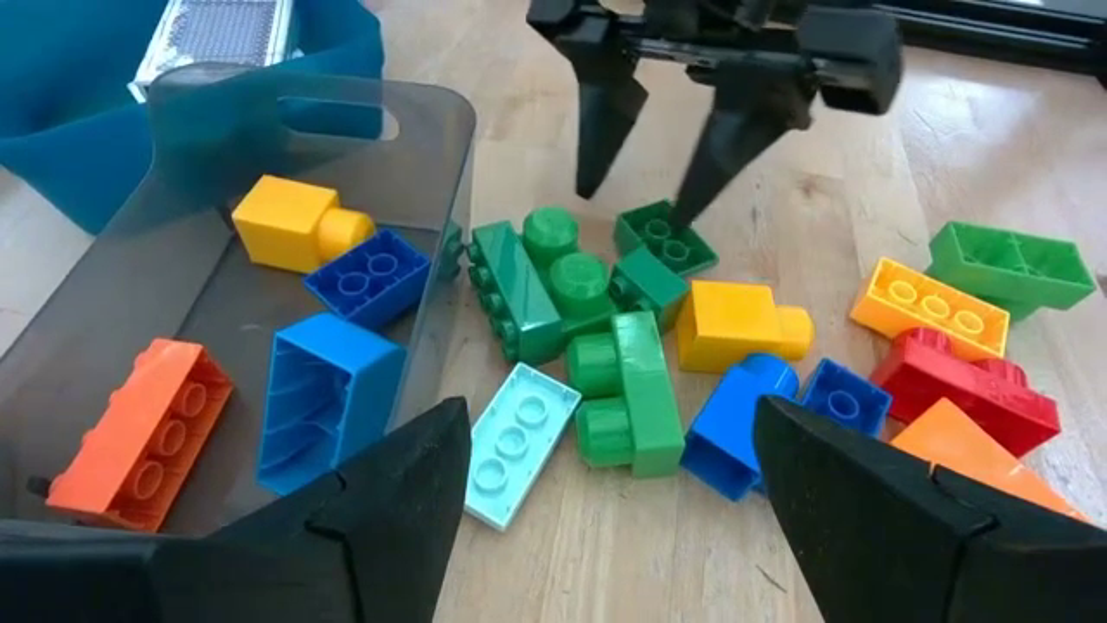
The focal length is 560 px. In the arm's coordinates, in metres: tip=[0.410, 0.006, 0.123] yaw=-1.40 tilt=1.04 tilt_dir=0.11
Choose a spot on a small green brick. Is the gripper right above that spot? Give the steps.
Small green brick: pixel (666, 234)
Spot straight below the gripper: (551, 586)
Error right in the image ~ 0.053 m
Error up in the image ~ 0.157 m
Image right, in the arm's axes = (cos(yaw), sin(yaw)) = (cos(-1.40), sin(-1.40)) = (0.170, -0.985)
Image up, in the arm's axes = (-sin(yaw), cos(yaw)) = (0.985, 0.170)
Move = error right * image right + error up * image up = 0.053 * (0.170, -0.985) + 0.157 * (0.985, 0.170) = (0.164, -0.026) m
Target = tip + move = (0.410, 0.006) + (0.164, -0.026) = (0.574, -0.020) m
Length of the move = sqrt(0.164**2 + (-0.026)**2) = 0.166 m
Lined up (within 0.02 m)? 0.166 >= 0.02, so no
